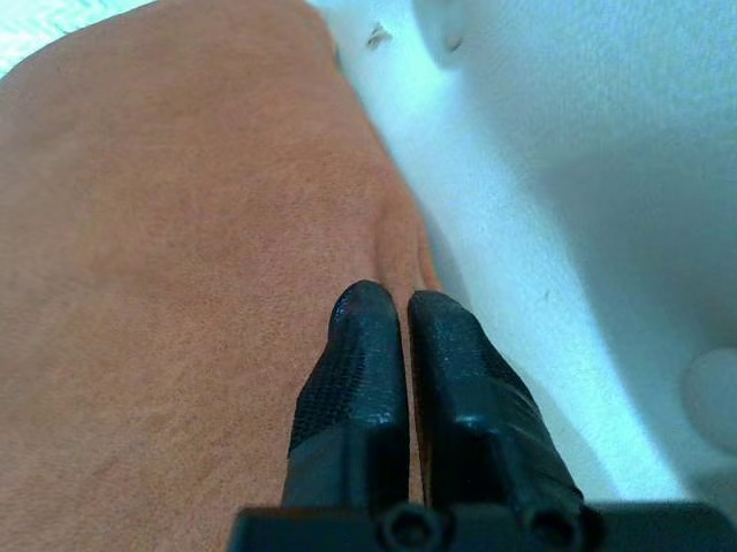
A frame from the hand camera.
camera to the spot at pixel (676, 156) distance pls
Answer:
Depth: 9.6 centimetres.
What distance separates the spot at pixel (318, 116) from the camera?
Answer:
Maybe 15.8 centimetres.
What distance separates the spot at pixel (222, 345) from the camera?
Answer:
I'd estimate 11.8 centimetres.
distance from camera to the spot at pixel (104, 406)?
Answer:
Roughly 12.0 centimetres.
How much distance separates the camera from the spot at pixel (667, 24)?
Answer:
The spot at pixel (667, 24) sits about 9.5 centimetres away.
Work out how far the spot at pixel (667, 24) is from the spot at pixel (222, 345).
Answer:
12.3 centimetres
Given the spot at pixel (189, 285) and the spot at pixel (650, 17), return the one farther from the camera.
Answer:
It would be the spot at pixel (189, 285).
